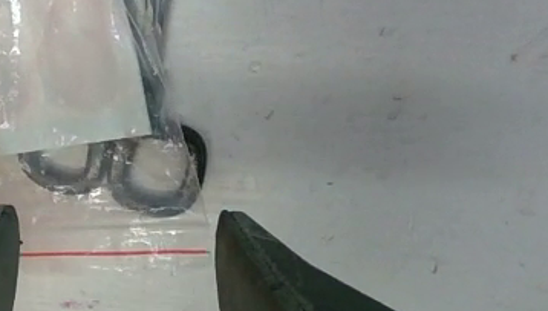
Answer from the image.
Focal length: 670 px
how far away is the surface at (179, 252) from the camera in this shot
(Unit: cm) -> ~22.5 centimeters
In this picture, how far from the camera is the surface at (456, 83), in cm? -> ~21.1 centimeters
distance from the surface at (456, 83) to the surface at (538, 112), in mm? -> ~25 millimeters
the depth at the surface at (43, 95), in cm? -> ~20.5 centimeters
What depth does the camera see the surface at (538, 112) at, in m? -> ~0.214 meters
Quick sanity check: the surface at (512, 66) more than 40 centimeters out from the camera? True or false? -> false
